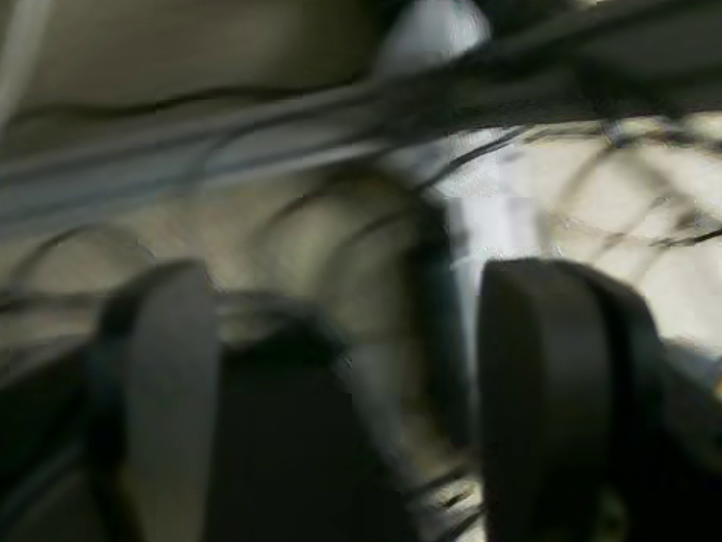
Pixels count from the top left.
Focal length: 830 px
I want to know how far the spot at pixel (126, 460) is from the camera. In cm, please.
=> 8.5 cm
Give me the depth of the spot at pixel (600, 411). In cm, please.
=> 8.1 cm
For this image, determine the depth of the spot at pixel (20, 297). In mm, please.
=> 459 mm
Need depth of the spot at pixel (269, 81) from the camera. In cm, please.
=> 46.1 cm
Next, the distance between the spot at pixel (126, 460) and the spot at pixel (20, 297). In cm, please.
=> 40.7 cm
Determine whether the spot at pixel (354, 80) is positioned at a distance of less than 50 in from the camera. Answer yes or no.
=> Yes
